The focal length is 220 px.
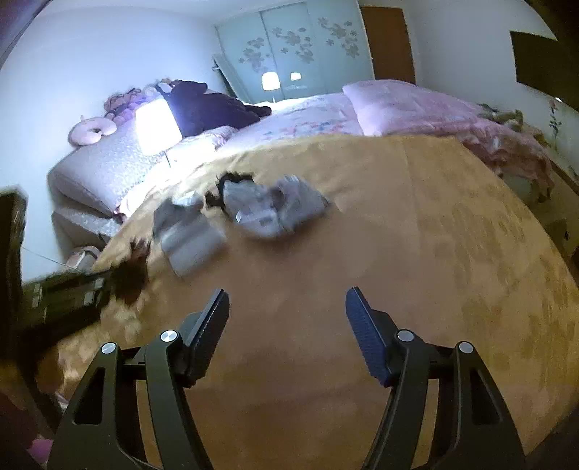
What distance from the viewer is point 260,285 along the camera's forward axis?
16.6cm

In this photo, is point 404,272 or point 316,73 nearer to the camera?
point 404,272

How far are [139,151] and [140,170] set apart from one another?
151 mm

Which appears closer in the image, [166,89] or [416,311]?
[416,311]

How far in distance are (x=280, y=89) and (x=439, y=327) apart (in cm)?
368.4

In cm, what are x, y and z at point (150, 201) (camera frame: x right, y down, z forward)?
(-24.6, -6.5, 34.2)

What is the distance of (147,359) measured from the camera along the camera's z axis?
0.056m

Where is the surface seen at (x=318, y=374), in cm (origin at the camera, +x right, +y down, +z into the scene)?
(1.8, 7.8, 10.9)

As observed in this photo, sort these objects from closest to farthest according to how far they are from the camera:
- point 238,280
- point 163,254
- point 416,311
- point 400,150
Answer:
point 416,311 < point 238,280 < point 163,254 < point 400,150

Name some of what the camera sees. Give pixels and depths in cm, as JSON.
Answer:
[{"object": "wrapper", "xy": [132, 269], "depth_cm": 15.8}]

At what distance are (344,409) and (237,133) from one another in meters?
1.413

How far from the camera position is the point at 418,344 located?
0.213ft

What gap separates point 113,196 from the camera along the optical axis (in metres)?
0.793

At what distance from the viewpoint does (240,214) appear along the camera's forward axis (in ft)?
0.639

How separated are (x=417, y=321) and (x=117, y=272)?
9.05 inches

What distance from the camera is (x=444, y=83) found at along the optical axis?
6.567ft

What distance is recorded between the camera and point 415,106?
63.5 centimetres

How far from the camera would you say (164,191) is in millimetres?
354
